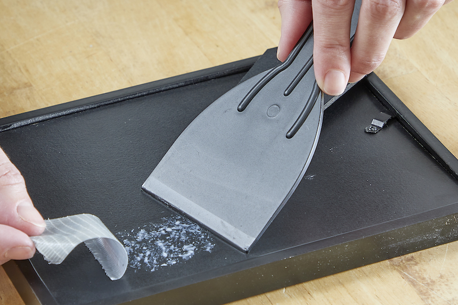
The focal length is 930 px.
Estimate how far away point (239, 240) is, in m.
0.50
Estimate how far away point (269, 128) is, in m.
0.53
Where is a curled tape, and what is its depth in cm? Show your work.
Pixel: (81, 233)
Endpoints: (31, 237), (125, 255)
Span in pixels = √((125 - 31)² + (255 - 237)²) = 96 px
Actual span ≈ 5.0 cm
Depth = focal length × actual span / span in pixels = 930 × 5.0 / 96 = 48.4 cm
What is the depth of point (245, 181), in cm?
52.0
